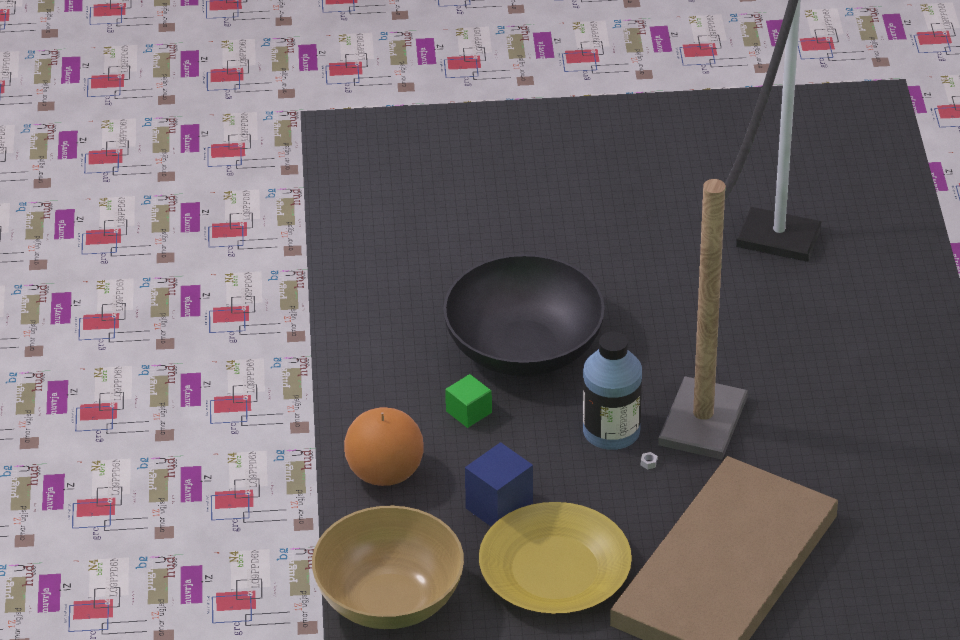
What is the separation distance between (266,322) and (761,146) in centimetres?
99.6

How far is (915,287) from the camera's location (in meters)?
3.583

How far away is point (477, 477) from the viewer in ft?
10.783

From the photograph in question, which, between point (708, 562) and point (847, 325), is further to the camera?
point (847, 325)

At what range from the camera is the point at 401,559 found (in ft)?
10.729

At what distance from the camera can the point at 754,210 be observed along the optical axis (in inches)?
144.14

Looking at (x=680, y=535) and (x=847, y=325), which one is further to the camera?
(x=847, y=325)

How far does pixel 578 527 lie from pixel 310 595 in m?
0.894

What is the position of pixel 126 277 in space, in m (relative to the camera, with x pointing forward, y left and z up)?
(4.584, 0.507, 0.061)

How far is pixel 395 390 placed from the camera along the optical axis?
3.470 m

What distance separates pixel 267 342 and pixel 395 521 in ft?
4.073

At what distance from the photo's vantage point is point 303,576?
4147 mm

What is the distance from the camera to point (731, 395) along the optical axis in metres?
3.436

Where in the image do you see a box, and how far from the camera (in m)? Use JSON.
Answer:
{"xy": [725, 558], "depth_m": 3.244}

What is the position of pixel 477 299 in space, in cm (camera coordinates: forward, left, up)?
(354.3, 0.3, 2.3)

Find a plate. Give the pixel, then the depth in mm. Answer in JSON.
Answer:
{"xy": [555, 557], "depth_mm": 3277}

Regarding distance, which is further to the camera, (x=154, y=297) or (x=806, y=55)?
(x=806, y=55)

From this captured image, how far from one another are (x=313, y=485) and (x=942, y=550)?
1208 mm

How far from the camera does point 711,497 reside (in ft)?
10.852
